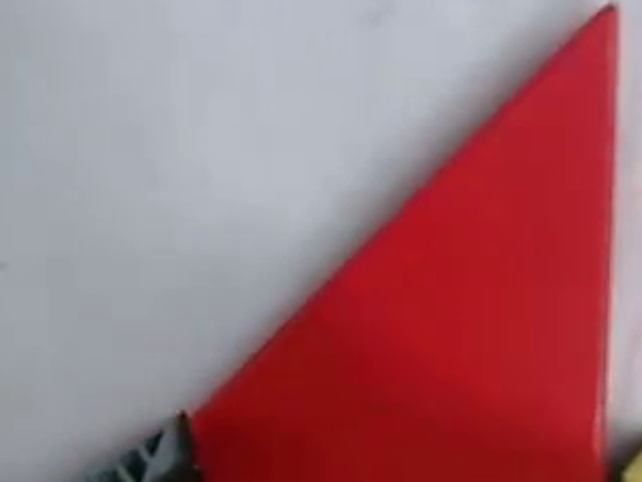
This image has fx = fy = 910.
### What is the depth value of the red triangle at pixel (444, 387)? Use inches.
4.6in

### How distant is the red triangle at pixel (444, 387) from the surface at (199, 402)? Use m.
0.035m

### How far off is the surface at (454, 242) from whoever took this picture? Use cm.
11.6cm

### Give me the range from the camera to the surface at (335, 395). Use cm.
12.1cm

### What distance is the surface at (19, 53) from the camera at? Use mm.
126mm

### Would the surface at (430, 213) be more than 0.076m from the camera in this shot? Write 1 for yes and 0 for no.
1

